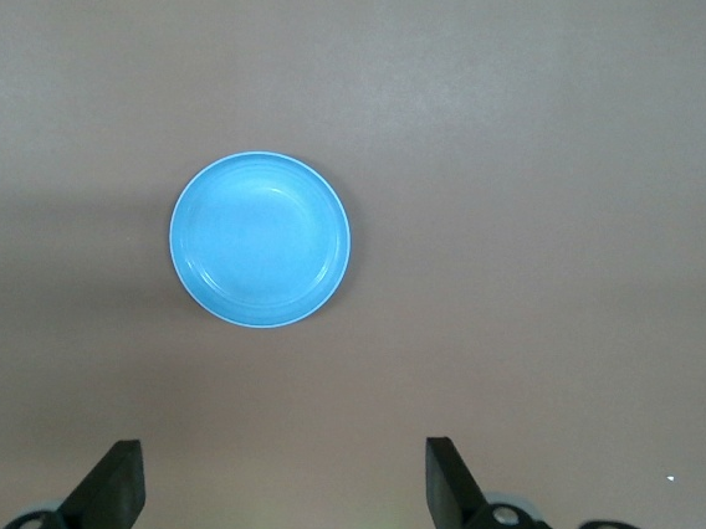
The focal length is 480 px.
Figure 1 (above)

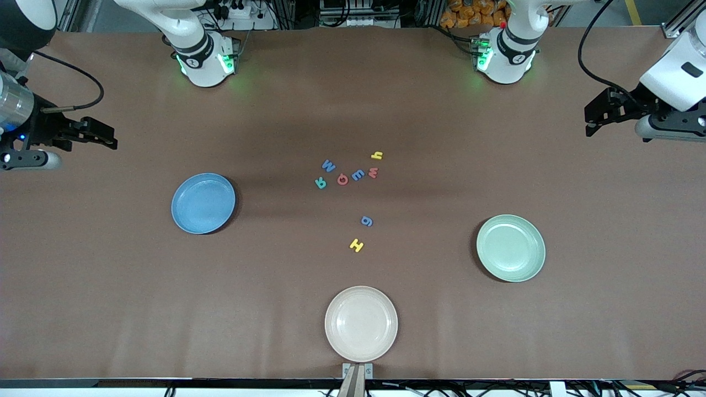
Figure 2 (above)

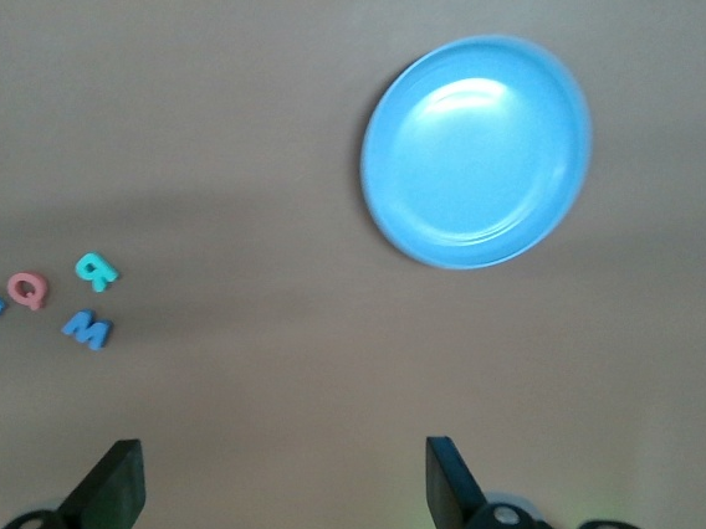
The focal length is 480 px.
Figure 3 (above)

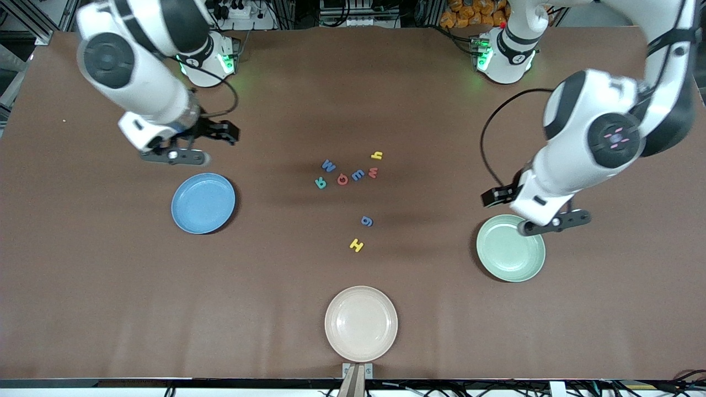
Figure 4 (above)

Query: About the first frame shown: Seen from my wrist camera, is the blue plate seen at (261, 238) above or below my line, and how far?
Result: up 2.0 in
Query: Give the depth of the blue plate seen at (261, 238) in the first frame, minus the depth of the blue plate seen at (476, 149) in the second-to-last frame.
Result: 4.4 in
